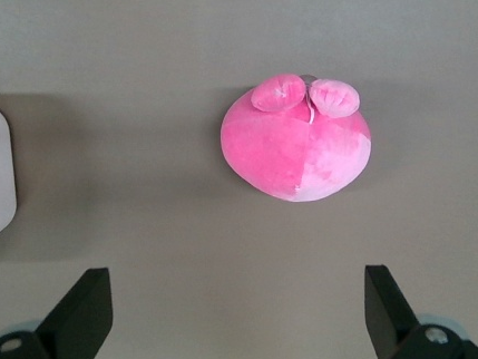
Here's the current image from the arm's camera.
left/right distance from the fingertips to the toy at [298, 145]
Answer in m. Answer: right 0.048 metres
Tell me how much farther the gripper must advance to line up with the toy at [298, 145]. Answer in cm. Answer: 31.4 centimetres
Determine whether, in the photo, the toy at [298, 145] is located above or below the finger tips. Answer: above
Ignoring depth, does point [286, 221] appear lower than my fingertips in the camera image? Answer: no
